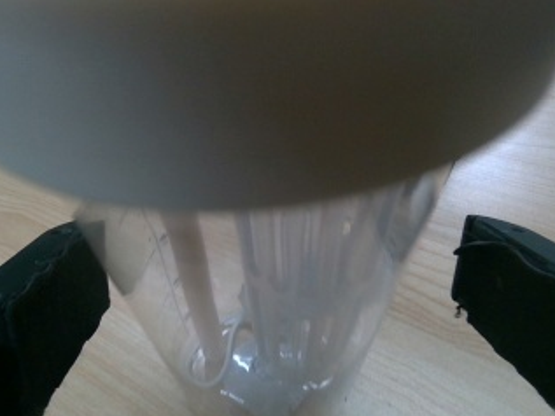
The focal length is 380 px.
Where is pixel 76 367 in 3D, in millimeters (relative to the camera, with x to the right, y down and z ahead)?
(-92, 74, 167)

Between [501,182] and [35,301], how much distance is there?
0.262m

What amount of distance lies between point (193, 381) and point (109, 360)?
4.2cm

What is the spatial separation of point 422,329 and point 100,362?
150 millimetres

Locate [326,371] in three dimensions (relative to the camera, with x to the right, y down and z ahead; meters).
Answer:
(0.021, 0.071, 0.167)

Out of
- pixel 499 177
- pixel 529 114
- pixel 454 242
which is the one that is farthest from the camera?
pixel 529 114

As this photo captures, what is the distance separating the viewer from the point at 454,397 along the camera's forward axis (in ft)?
0.531

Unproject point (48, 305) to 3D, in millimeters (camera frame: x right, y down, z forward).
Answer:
(-41, 17, 65)

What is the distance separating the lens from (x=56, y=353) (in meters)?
0.067

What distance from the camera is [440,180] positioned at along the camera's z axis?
24.8 centimetres

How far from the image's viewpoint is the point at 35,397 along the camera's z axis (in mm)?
62

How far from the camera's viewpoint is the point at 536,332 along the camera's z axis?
72mm

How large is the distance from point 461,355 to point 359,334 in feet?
0.144

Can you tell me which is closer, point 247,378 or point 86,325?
point 86,325

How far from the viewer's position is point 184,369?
0.543 feet

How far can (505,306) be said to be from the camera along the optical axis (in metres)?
0.078

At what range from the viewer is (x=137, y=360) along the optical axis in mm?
170

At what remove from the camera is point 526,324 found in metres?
0.074

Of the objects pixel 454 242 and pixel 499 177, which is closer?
pixel 454 242

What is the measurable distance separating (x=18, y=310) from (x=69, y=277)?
0.014 metres

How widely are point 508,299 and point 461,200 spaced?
176 mm

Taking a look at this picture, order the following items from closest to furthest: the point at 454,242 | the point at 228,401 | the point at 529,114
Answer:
the point at 228,401 → the point at 454,242 → the point at 529,114

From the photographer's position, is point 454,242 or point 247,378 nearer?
point 247,378
